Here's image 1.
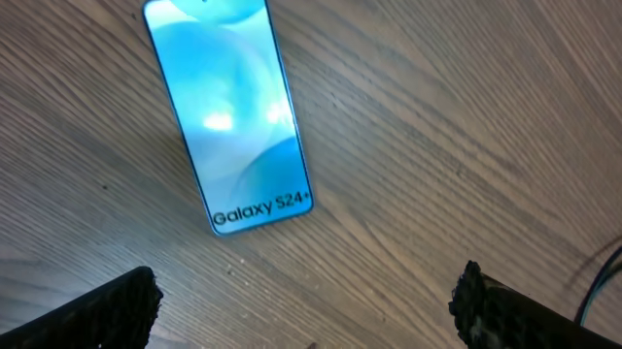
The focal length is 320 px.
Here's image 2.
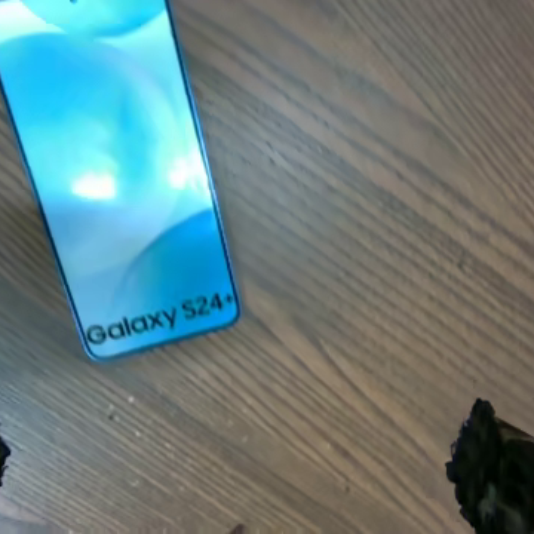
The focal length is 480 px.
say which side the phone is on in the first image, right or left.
left
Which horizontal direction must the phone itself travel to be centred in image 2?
right
